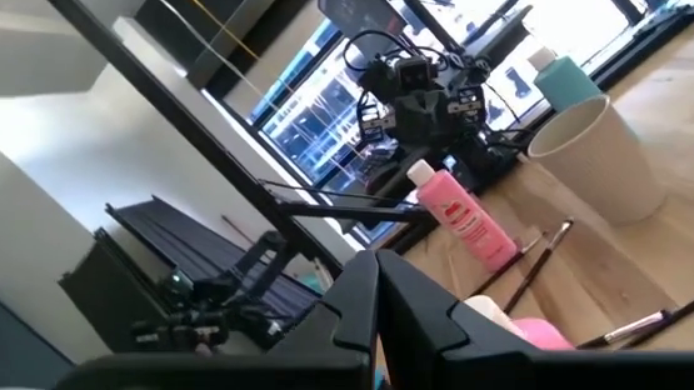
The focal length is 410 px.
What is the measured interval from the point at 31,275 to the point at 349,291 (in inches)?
131.07

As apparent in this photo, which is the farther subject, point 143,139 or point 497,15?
point 143,139

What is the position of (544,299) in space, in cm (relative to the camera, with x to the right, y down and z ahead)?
(19.4, 10.3, 39.8)

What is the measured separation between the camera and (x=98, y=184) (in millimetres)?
2973

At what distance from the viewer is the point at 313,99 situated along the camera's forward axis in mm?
3800

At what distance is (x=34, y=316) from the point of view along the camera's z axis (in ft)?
8.716

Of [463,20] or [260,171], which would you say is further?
[260,171]

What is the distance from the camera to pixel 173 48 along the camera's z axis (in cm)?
374.8

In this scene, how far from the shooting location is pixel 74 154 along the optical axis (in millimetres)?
3012

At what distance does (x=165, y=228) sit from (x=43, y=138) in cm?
109.3

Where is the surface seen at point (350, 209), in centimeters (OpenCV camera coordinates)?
(0.7, 2.8, 79.3)

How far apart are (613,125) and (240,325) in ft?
2.637

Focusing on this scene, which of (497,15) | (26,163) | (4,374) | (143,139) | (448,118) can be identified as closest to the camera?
(448,118)

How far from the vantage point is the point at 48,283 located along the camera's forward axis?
8.645 ft

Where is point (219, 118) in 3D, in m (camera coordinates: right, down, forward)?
(-1.203, -0.727, 3.813)

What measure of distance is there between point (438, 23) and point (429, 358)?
156.2 cm

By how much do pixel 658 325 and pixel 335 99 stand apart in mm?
3639

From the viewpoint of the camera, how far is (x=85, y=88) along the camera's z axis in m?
3.600

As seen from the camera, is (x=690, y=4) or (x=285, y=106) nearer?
(x=690, y=4)

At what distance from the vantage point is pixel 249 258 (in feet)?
3.166

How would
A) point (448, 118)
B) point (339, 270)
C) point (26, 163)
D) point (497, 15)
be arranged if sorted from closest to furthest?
point (448, 118), point (339, 270), point (26, 163), point (497, 15)

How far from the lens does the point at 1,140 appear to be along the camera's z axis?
8.636ft

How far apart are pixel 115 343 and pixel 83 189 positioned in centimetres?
109.1
